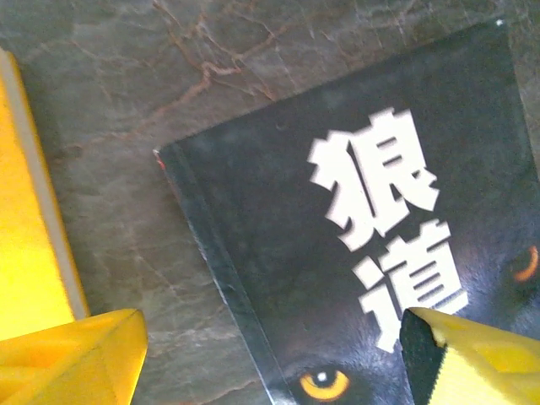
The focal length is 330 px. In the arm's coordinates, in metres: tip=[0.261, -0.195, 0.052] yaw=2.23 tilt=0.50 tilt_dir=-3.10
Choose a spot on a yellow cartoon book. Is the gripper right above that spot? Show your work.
Yellow cartoon book: pixel (42, 297)
Where the gripper would land: (248, 296)
Gap right in the picture ≈ -0.066 m
Gap up in the picture ≈ 0.007 m
Picture right, in the arm's axes = (cos(yaw), sin(yaw)) = (cos(2.23), sin(2.23)) = (-0.612, 0.790)
Picture up, in the arm's axes = (-sin(yaw), cos(yaw)) = (-0.790, -0.612)
Move = gap right · picture right + gap up · picture up = -0.066 · (-0.612, 0.790) + 0.007 · (-0.790, -0.612) = (0.035, -0.056) m
Goal = tip + move = (0.261, -0.195) + (0.035, -0.056) = (0.296, -0.251) m
Distance to move = √(0.035² + (-0.056)²) = 0.066 m
Lined up (within 0.02 m)? 0.066 ≥ 0.02, so no
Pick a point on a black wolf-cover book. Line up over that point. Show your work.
Black wolf-cover book: pixel (375, 194)
Where the gripper would land: (248, 296)
Gap right in the picture ≈ 0.050 m
Gap up in the picture ≈ 0.036 m
Picture right, in the arm's axes = (cos(yaw), sin(yaw)) = (cos(2.23), sin(2.23)) = (-0.612, 0.790)
Picture up, in the arm's axes = (-sin(yaw), cos(yaw)) = (-0.790, -0.612)
Move = gap right · picture right + gap up · picture up = 0.050 · (-0.612, 0.790) + 0.036 · (-0.790, -0.612) = (-0.059, 0.017) m
Goal = tip + move = (0.261, -0.195) + (-0.059, 0.017) = (0.202, -0.178) m
Distance to move = √((-0.059)² + 0.017²) = 0.061 m
Lined up before moving (within 0.02 m)? 0.061 ≥ 0.02, so no
